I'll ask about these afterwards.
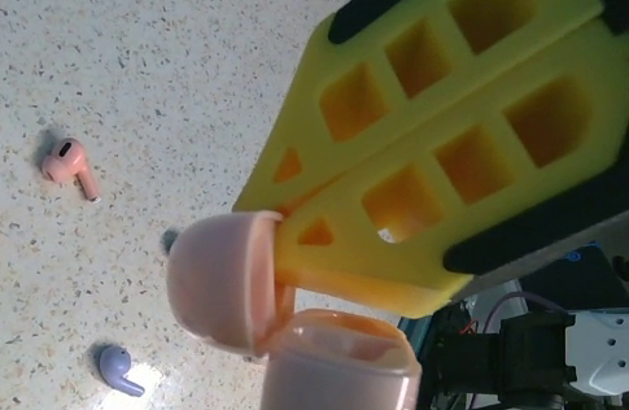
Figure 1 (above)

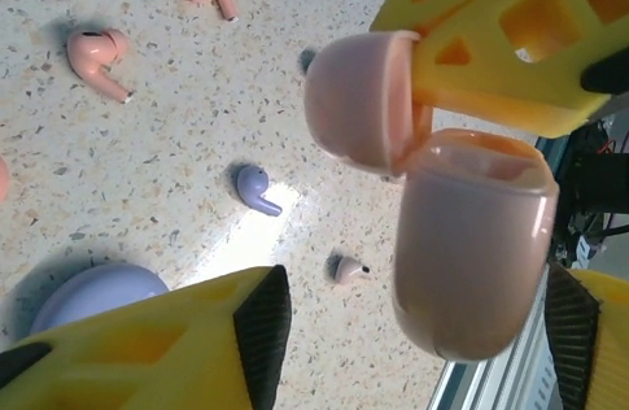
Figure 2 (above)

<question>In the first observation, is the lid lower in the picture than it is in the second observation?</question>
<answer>yes</answer>
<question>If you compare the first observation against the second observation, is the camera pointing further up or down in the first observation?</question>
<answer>up</answer>
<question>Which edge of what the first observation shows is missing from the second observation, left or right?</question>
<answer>right</answer>
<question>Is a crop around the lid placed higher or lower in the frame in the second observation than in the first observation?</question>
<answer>higher</answer>
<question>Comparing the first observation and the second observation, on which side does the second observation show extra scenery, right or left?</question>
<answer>left</answer>
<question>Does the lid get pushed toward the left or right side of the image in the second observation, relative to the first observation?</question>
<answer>right</answer>
